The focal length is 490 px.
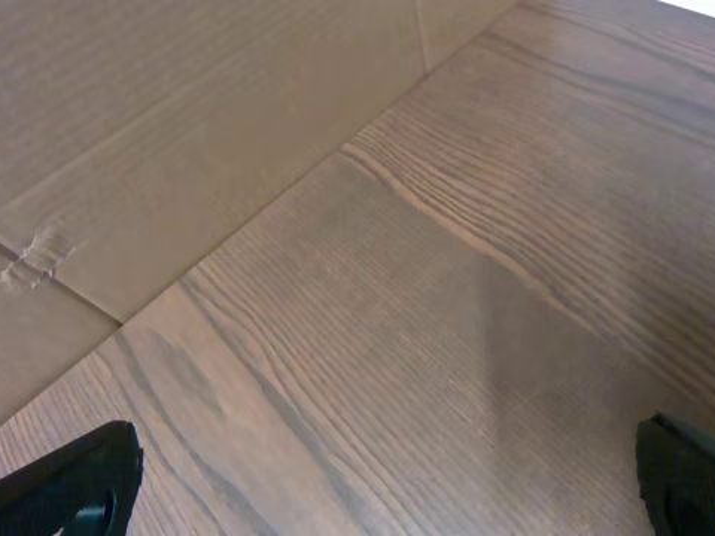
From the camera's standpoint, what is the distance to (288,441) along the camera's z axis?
34.4 centimetres

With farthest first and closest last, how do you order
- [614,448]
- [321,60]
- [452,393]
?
[321,60] > [452,393] > [614,448]

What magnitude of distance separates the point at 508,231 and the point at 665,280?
0.120 meters

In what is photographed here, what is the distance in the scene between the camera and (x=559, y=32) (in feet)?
1.615

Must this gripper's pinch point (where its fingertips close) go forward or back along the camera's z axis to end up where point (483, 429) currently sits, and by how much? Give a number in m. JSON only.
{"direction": "forward", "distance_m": 0.216}

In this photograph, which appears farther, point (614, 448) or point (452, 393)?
point (452, 393)

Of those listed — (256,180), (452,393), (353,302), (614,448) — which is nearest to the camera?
(614,448)

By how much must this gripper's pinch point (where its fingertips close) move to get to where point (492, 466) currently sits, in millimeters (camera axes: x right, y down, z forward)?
(77, 92, 203)

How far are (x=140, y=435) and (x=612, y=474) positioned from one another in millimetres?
332

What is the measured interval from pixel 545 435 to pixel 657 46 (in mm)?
397

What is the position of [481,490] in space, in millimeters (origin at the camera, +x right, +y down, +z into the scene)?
(77, 138, 292)

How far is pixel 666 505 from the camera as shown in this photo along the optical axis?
80mm

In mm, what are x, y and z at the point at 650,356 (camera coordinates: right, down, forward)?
(195, 59, 304)

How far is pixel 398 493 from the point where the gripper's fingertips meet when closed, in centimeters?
23.9

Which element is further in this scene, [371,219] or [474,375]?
[371,219]

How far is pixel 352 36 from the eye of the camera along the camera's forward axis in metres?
0.423

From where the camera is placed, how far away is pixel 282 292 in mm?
412

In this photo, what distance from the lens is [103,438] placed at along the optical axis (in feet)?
0.289

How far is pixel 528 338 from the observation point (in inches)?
13.13

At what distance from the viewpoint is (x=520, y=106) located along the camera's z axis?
45.2 centimetres

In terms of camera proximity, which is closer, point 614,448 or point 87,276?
point 614,448

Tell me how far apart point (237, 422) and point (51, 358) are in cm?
17.1

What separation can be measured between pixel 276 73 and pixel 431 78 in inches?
7.24

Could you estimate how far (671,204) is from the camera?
0.356 m

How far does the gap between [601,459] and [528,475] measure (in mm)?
46

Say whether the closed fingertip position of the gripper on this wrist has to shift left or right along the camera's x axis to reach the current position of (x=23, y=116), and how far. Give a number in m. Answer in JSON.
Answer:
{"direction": "left", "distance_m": 0.205}

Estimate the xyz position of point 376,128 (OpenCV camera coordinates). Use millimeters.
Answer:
(20, -140, 487)
